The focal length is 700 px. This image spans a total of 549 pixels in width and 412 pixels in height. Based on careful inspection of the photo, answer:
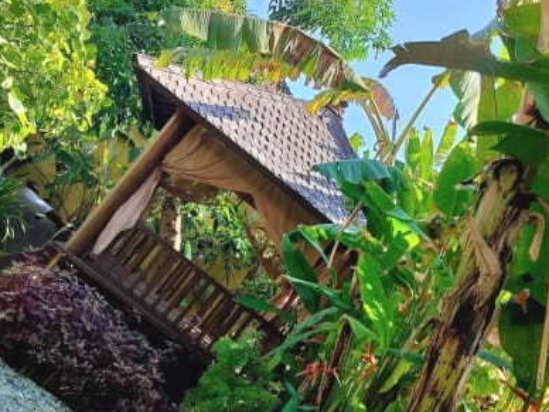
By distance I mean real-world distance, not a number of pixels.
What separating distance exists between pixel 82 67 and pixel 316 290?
1.23 metres

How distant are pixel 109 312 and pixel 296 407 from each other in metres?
3.24

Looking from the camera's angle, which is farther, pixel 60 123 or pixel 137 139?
pixel 137 139

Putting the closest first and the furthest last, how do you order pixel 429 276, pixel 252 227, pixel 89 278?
1. pixel 429 276
2. pixel 89 278
3. pixel 252 227

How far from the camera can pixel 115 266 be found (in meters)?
6.19

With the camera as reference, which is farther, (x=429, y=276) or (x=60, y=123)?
(x=60, y=123)

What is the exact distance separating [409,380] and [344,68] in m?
3.29

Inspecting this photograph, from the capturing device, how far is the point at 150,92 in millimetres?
6236

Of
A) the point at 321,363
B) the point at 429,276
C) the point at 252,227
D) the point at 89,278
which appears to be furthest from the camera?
the point at 252,227

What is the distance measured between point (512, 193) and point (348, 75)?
4115mm

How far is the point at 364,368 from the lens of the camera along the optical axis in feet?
7.39

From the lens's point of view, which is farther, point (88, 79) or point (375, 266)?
point (88, 79)

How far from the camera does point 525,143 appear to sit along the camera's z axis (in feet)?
2.88

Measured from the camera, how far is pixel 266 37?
187 inches

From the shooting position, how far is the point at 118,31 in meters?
9.30

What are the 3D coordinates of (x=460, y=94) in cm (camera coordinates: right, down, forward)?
(59, -36, 220)

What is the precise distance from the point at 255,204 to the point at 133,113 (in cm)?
431

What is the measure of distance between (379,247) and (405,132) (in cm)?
83

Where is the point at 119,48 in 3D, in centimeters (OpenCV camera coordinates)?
(-200, -203, 930)

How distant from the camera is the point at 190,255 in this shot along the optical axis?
10.3 meters

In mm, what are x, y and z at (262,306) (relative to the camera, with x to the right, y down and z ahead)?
(-62, 526, 3646)

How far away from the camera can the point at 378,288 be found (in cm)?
215

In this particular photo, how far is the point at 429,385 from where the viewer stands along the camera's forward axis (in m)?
0.99
